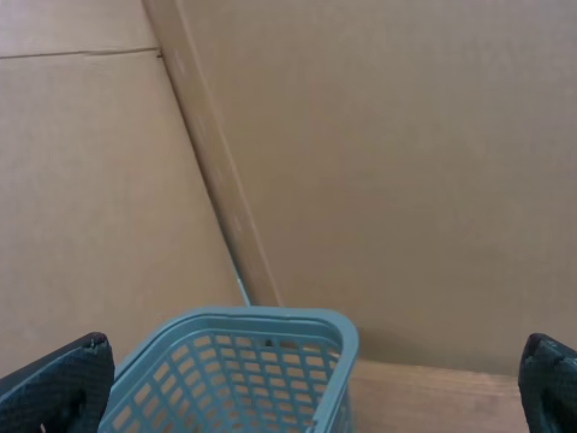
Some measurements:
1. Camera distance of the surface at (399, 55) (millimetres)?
513 millimetres, roughly.
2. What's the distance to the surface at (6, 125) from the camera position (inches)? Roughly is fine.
It's 19 inches away.
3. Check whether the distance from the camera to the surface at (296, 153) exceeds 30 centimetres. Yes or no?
yes
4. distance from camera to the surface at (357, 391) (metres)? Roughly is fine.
The surface at (357, 391) sits about 0.71 metres away.
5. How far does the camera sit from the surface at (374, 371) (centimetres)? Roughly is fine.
It's 74 centimetres away.
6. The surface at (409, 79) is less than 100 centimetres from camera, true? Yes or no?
yes
